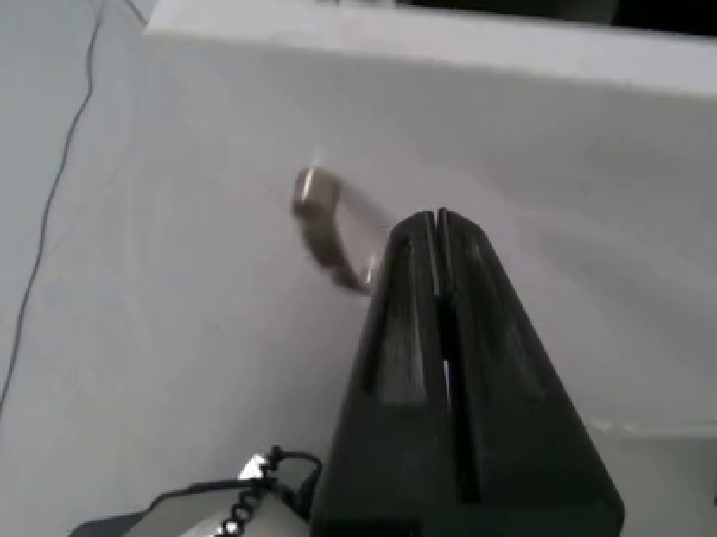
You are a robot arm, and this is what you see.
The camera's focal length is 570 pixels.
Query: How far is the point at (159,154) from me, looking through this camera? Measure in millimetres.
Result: 1183 millimetres or so.
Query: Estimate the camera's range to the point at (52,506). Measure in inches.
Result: Roughly 41.7 inches.
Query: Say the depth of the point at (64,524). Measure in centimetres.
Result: Maybe 104.6 centimetres.
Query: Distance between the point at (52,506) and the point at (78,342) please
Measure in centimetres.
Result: roughly 29.7 centimetres
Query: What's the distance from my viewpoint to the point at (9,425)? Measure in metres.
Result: Estimated at 1.122 metres.
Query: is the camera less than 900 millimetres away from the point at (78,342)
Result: no
